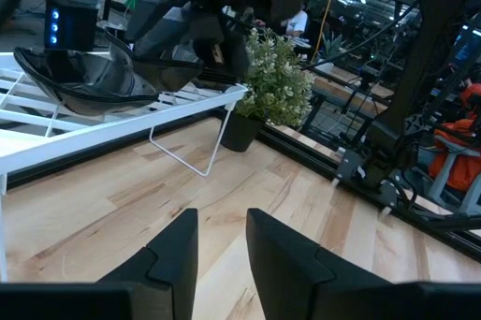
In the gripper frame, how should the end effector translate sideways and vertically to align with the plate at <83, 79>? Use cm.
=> left by 9.9cm and up by 4.3cm
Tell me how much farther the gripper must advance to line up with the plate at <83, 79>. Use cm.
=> roughly 15.1cm
